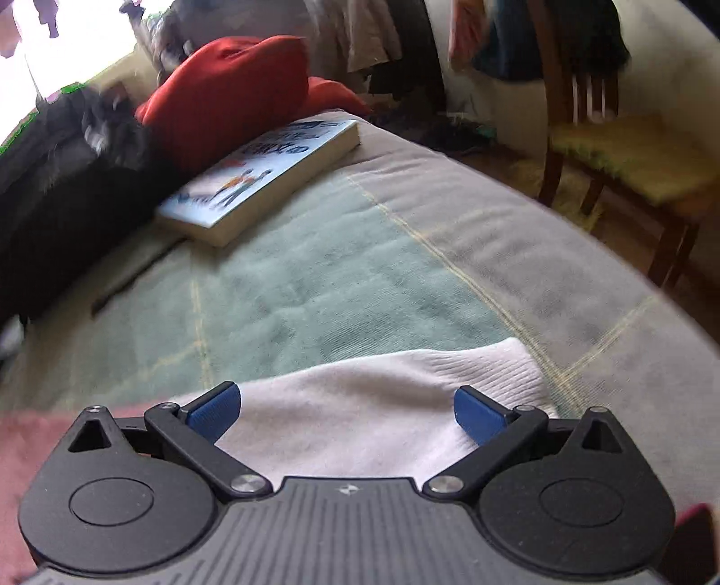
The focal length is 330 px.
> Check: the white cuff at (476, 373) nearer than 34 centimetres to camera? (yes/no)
yes
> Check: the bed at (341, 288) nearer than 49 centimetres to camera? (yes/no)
yes
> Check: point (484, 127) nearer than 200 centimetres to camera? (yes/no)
yes
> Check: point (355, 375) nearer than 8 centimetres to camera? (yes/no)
no
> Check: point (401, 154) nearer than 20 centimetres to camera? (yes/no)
no
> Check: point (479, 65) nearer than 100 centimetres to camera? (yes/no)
yes
